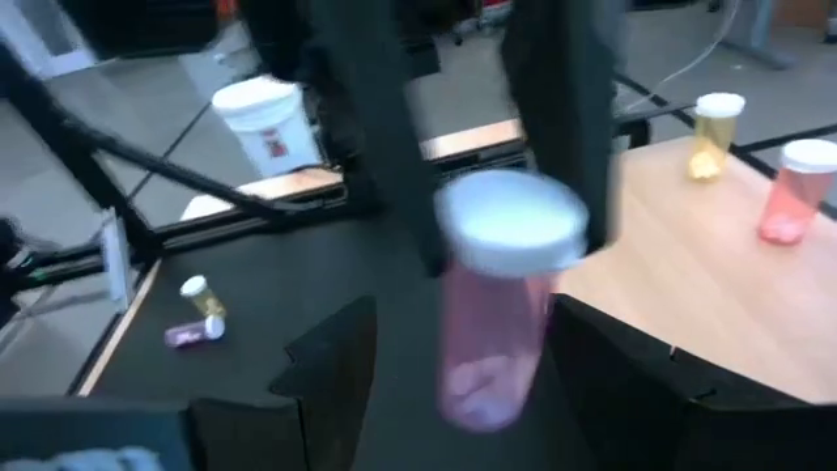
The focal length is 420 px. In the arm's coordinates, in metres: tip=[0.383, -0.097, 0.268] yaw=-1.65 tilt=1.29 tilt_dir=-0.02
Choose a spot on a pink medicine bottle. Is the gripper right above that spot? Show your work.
Pink medicine bottle: at (500, 314)
Where the gripper would land: (461, 309)
Error right in the picture: about 0.008 m
Error up in the picture: about -0.018 m
Picture right, in the arm's axes = (cos(yaw), sin(yaw)) = (cos(-1.65), sin(-1.65)) = (-0.079, -0.997)
Picture up, in the arm's axes = (-sin(yaw), cos(yaw)) = (0.997, -0.079)
Move = error right * picture right + error up * picture up = 0.008 * (-0.079, -0.997) + (-0.018) * (0.997, -0.079) = (-0.019, -0.007) m
New position = tip + move = (0.383, -0.097) + (-0.019, -0.007) = (0.364, -0.104) m
Length of the move = sqrt((-0.019)^2 + (-0.007)^2) = 0.02025 m
Lined up (within 0.02 m)? 0.02025 >= 0.02, so no
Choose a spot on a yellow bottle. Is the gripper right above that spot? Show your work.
Yellow bottle: at (713, 134)
Where the gripper would land: (461, 309)
Error right in the picture: about 0.188 m
Error up in the picture: about 0.213 m
Picture right, in the arm's axes = (cos(yaw), sin(yaw)) = (cos(-1.65), sin(-1.65)) = (-0.079, -0.997)
Picture up, in the arm's axes = (-sin(yaw), cos(yaw)) = (0.997, -0.079)
Move = error right * picture right + error up * picture up = 0.188 * (-0.079, -0.997) + 0.213 * (0.997, -0.079) = (0.198, -0.204) m
New position = tip + move = (0.383, -0.097) + (0.198, -0.204) = (0.581, -0.301) m
Length of the move = sqrt(0.198^2 + (-0.204)^2) = 0.284 m
Lined up (within 0.02 m)? 0.284 >= 0.02, so no
